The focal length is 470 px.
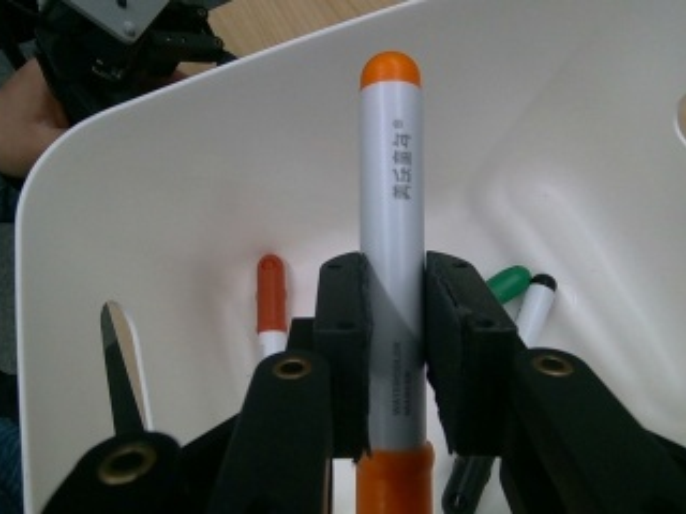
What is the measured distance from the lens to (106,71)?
0.263m

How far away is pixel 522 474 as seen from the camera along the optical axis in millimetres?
68

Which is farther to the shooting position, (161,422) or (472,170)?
(472,170)

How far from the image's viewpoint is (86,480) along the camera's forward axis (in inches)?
2.09

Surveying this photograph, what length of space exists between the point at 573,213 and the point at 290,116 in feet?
0.575

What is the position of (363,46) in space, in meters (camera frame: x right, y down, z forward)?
(0.008, -0.079, 0.173)

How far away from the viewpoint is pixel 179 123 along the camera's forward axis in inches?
6.89

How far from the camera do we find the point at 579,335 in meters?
0.248

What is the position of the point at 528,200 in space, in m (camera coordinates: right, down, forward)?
(0.112, -0.034, 0.279)

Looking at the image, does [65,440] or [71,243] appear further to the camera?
[71,243]

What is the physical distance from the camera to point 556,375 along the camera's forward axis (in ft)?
0.213

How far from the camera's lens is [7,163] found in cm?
31.5

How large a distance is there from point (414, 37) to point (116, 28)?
15.7 cm

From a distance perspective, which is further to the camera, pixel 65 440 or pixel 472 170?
pixel 472 170

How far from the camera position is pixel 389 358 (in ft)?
0.304

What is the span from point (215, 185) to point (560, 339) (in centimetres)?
19.5

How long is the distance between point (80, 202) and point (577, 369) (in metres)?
0.170

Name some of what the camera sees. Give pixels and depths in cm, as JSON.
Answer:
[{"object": "bin", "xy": [221, 138], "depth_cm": 18.8}, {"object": "red-capped marker", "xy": [269, 298], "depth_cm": 26.2}]
